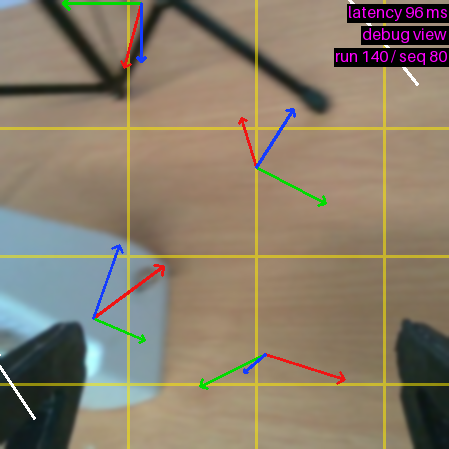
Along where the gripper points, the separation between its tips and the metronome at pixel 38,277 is 10 centimeters.
